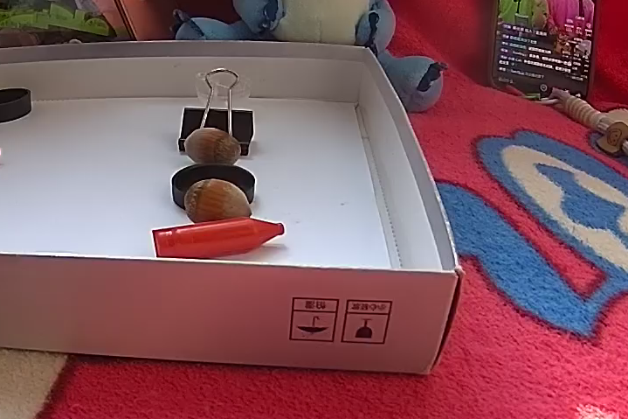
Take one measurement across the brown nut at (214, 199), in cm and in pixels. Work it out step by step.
Real size ≈ 2.2 cm
Edges: (184, 203), (245, 196)
Size in the image = √((245 - 184)² + (203 - 196)²) = 61 px
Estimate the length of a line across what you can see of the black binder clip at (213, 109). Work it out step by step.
Real size ≈ 3.2 cm
Edges: (184, 108), (252, 112)
Size in the image = √((252 - 184)² + (112 - 108)²) = 68 px
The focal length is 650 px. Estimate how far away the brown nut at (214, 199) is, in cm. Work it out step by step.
Depth = focal length × real size / size in the image = 650 × 2.2 / 61 = 23.4 cm
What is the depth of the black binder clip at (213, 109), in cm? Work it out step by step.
Depth = focal length × real size / size in the image = 650 × 3.2 / 68 = 30.6 cm
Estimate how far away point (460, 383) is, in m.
0.180
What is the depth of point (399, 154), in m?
0.248
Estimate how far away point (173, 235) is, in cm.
21.9
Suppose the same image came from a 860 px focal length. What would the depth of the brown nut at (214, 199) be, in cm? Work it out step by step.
Depth = focal length × real size / size in the image = 860 × 2.2 / 61 = 31.0 cm
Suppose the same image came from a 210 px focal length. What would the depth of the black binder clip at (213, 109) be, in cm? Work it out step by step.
Depth = focal length × real size / size in the image = 210 × 3.2 / 68 = 9.9 cm
